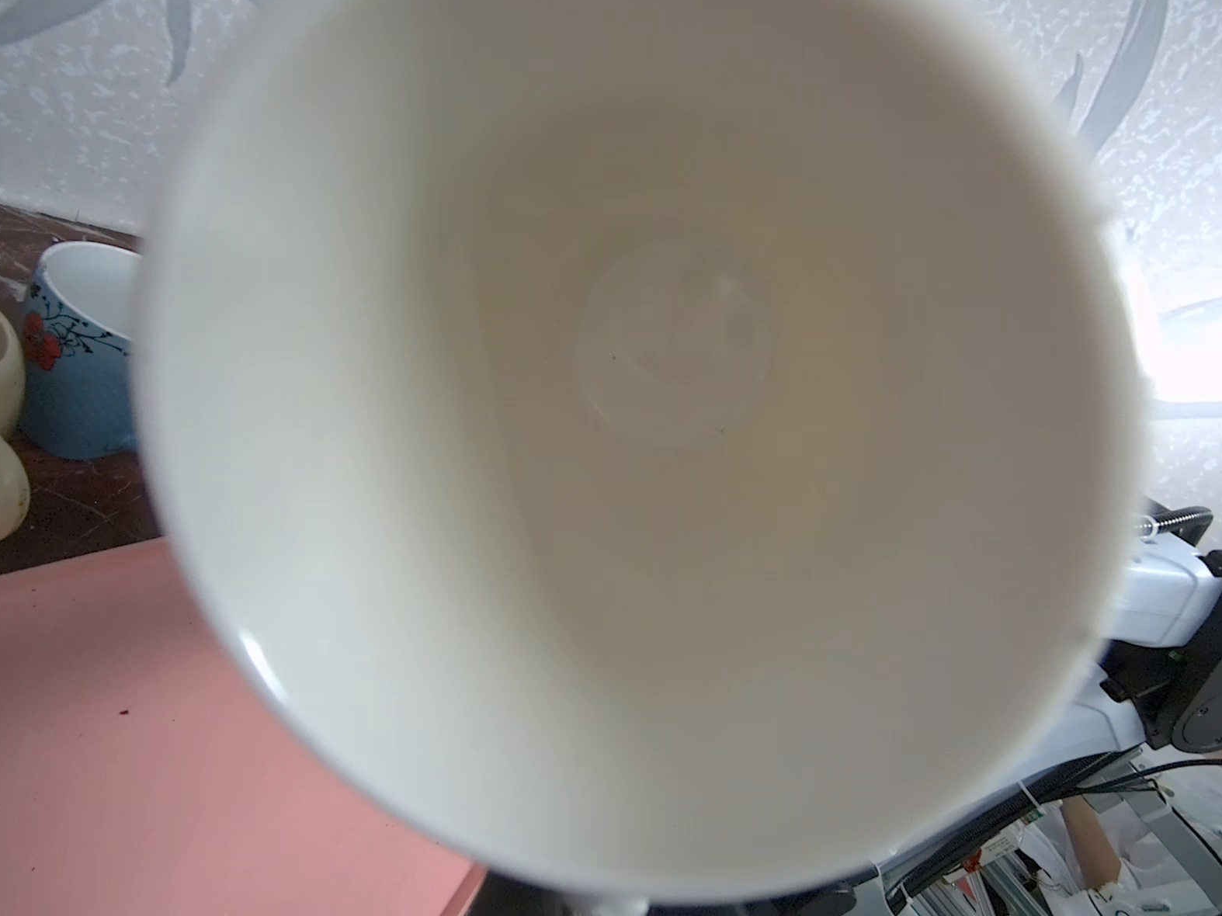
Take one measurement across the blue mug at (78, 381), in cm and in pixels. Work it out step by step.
Actual size ≈ 11.9 cm
Edges: (76, 459), (82, 241)
Apparent size = sqrt((82 - 76)^2 + (459 - 241)^2) = 218 px
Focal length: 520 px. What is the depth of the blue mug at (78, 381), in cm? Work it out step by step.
Distance from the camera = focal length * actual size / apparent size = 520 * 11.9 / 218 = 28.4 cm
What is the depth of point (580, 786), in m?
0.067
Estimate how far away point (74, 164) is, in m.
0.452
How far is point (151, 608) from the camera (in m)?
0.292
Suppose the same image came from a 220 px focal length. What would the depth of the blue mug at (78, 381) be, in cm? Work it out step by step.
Distance from the camera = focal length * actual size / apparent size = 220 * 11.9 / 218 = 12.0 cm
